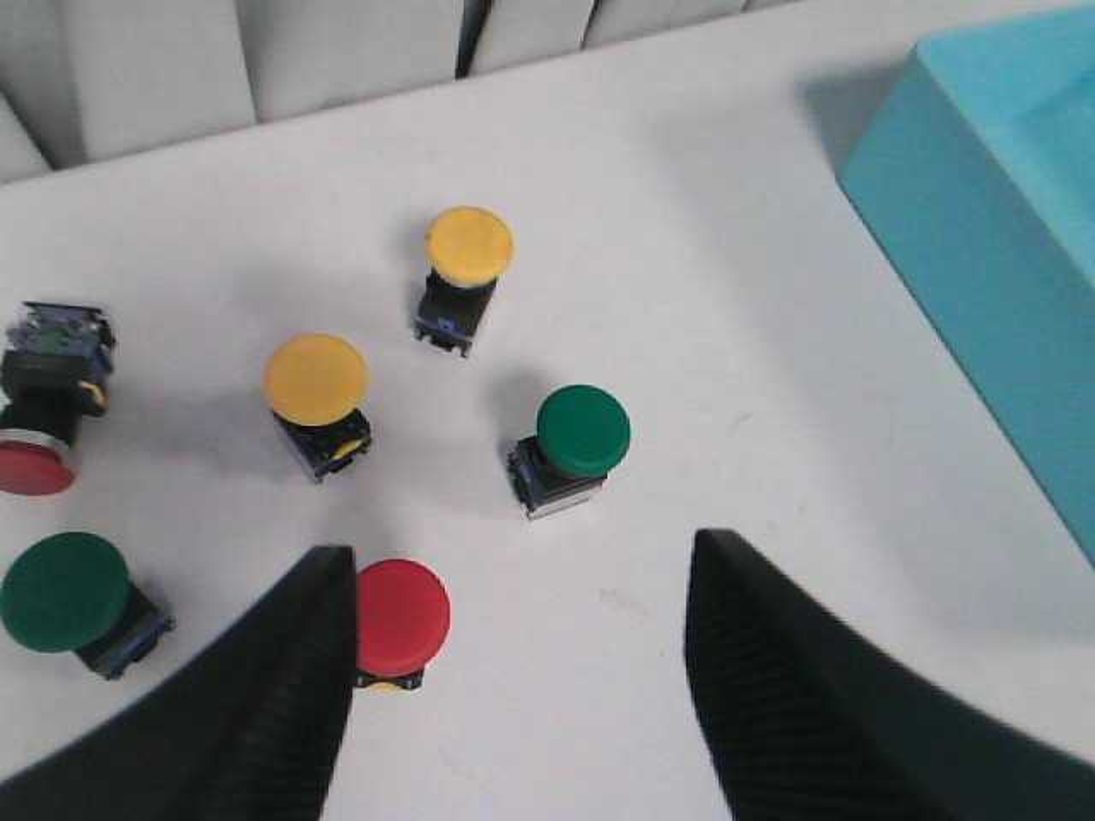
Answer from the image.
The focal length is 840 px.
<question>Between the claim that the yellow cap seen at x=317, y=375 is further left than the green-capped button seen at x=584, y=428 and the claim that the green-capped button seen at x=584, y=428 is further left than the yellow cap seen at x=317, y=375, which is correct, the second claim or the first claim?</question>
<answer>the first claim</answer>
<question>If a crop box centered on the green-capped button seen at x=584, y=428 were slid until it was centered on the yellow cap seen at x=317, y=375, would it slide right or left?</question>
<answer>left</answer>
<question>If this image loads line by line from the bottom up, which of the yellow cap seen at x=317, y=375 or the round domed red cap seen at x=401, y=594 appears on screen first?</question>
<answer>the round domed red cap</answer>
